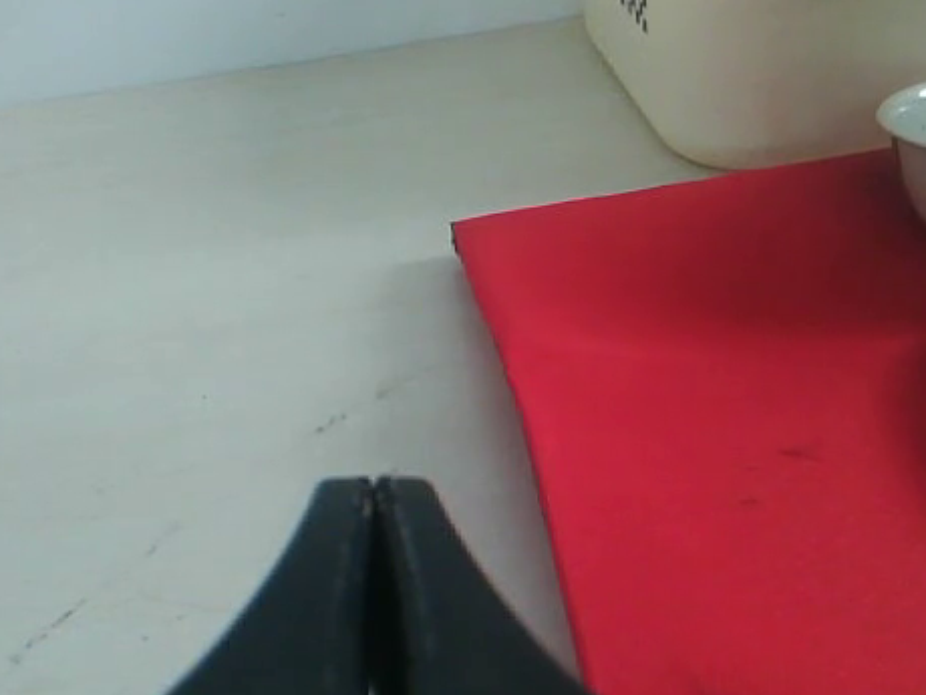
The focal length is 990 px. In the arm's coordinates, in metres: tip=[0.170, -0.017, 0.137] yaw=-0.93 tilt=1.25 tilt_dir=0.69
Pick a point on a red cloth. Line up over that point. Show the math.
Red cloth: at (774, 452)
Spot straight below the gripper: below the picture
Error right in the picture ≈ 0.108 m
Error up in the picture ≈ 0.144 m
Picture right, in the arm's axes = (cos(yaw), sin(yaw)) = (cos(-0.93), sin(-0.93)) = (0.598, -0.802)
Picture up, in the arm's axes = (-sin(yaw), cos(yaw)) = (0.802, 0.598)
Move = error right × picture right + error up × picture up = 0.108 × (0.598, -0.802) + 0.144 × (0.802, 0.598) = (0.180, -0.001) m
Target = tip + move = (0.170, -0.017) + (0.180, -0.001) = (0.350, -0.018) m
Distance to move = √(0.180² + (-0.001)²) = 0.180 m
Lined up to begin with (within 0.02 m)? 0.180 ≥ 0.02, so no
